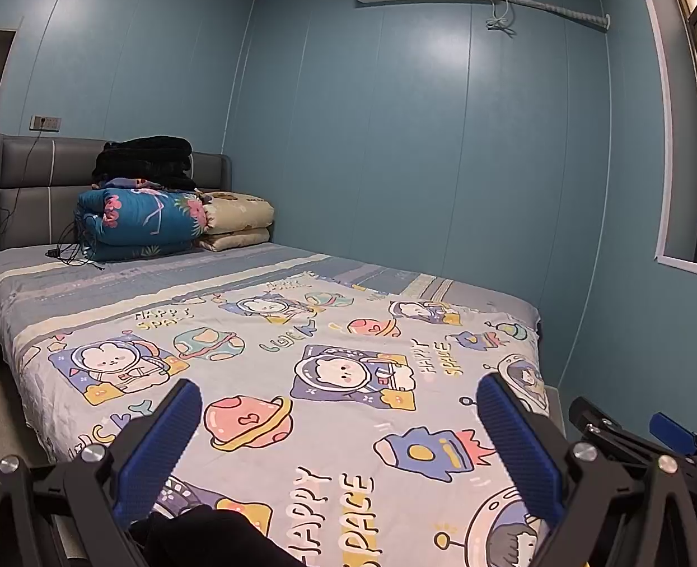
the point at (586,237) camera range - 152 cm
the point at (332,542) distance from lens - 31 cm
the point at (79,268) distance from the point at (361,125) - 177 cm
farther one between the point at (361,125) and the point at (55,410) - The point at (361,125)
